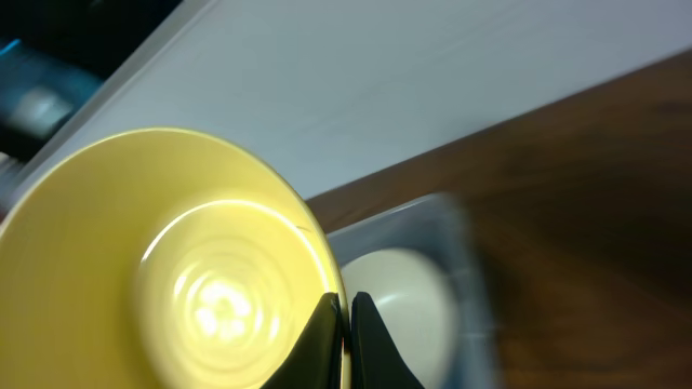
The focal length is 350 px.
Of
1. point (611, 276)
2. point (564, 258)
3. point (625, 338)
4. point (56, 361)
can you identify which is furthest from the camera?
point (564, 258)

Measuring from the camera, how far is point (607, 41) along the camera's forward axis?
0.390 meters

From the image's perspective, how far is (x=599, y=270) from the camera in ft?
1.076

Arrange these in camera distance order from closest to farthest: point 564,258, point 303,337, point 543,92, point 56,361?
point 303,337, point 56,361, point 564,258, point 543,92

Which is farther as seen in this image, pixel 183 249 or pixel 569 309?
pixel 569 309

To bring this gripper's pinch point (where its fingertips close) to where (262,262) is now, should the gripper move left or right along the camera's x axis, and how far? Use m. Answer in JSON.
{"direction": "left", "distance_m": 0.033}

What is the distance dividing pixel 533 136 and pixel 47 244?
0.493 meters

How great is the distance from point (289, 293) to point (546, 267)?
1.053ft

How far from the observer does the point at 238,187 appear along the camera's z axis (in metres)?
0.146

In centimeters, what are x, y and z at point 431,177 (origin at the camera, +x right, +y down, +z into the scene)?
(13.4, -2.3, 52.6)

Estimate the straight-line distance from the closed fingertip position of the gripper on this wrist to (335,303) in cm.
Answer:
1.4

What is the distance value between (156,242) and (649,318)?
372mm

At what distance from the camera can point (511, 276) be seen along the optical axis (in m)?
0.375

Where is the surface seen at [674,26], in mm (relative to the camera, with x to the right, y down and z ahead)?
(354, -178, 373)

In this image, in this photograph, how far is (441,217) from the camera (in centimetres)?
33.1

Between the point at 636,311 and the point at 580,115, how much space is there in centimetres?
24.2

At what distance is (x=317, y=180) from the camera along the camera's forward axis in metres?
0.647

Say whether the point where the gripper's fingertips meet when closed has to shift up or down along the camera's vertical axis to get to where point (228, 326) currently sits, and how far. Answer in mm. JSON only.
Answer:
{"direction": "down", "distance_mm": 21}

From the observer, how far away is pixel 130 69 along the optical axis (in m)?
0.550

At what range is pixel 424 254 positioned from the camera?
343 millimetres

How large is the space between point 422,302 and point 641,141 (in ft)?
0.947

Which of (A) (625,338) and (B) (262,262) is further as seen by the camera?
(A) (625,338)

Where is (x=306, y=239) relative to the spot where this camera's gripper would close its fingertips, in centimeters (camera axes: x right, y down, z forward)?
(-1.4, -1.7, 4.0)

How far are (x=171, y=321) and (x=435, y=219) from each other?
0.245 m

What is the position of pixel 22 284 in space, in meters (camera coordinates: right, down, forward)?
(-0.132, 0.038, 0.143)

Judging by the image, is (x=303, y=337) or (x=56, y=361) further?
(x=56, y=361)

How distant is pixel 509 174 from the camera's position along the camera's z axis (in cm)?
44.5
